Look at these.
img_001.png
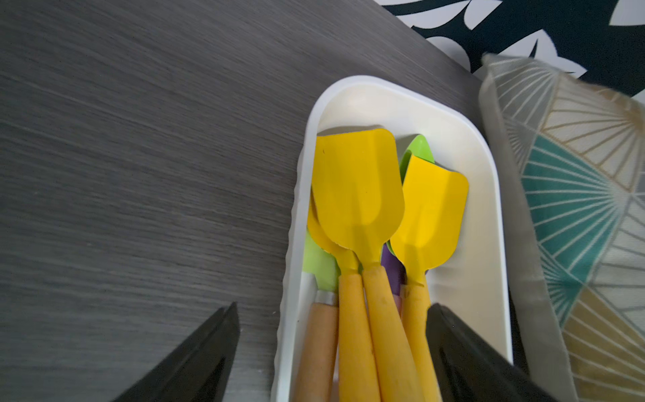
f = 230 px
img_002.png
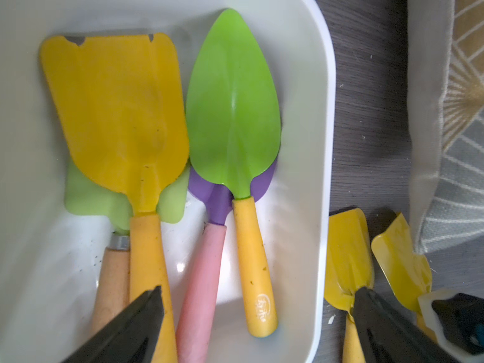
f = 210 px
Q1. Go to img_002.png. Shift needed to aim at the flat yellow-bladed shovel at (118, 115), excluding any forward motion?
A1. 79 mm left, then 65 mm up

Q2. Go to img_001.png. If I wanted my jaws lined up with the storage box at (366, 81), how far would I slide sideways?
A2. 27 mm right

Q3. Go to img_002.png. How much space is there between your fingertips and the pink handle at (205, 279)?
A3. 63 mm

